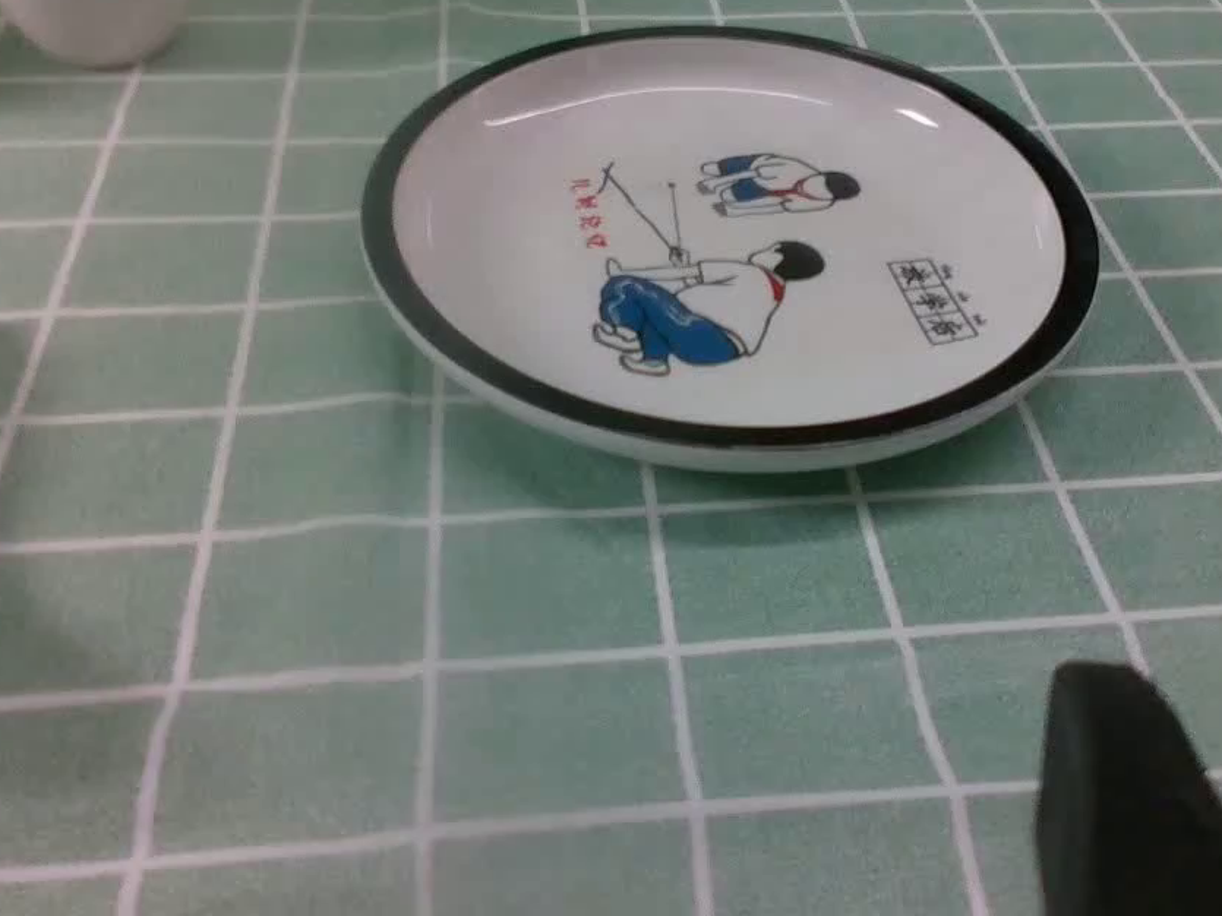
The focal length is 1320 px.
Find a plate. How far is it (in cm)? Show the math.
Pixel: (731, 248)
Endpoints: (365, 249), (1096, 249)
Size in the image = 1096 - 365 = 731 px
Actual size ~ 18.5 cm
Distance from the camera = focal length * actual size / size in the image = 1320 * 18.5 / 731 = 33.4 cm
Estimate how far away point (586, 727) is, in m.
0.255
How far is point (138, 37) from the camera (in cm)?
42.1
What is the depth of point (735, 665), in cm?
26.8
